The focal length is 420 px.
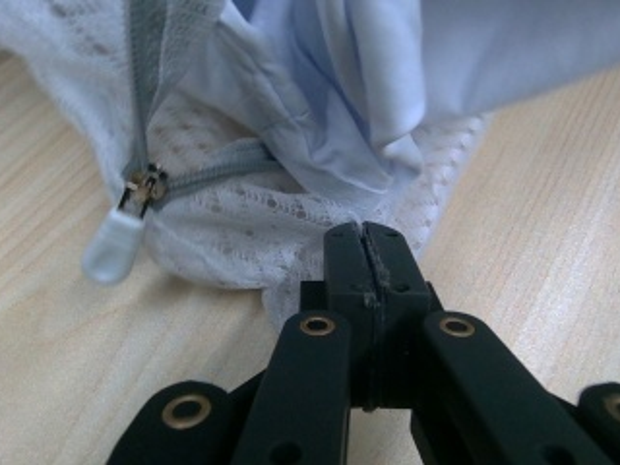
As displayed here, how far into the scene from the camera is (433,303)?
79 millimetres

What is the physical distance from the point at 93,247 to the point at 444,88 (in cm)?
10.7

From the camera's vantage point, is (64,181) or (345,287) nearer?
(345,287)

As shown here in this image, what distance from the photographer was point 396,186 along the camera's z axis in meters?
0.10

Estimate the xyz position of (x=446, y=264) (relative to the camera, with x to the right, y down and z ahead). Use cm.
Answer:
(3.8, 0.9, 11.7)

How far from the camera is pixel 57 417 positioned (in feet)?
0.34

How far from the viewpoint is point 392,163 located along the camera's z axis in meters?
0.10

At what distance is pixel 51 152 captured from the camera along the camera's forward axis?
0.419 ft

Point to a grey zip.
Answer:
[140,88]

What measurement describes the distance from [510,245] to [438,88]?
0.05 m

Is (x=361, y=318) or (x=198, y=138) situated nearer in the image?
(x=361, y=318)

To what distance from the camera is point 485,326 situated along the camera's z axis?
2.66 inches

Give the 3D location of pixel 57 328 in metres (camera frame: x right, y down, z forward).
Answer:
(-0.065, 0.025, 0.109)

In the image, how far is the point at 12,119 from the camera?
0.13m

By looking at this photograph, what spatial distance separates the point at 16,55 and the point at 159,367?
114mm

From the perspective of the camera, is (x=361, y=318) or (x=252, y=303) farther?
(x=252, y=303)

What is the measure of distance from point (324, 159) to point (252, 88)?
0.02 m

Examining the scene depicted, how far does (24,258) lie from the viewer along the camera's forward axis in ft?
0.38
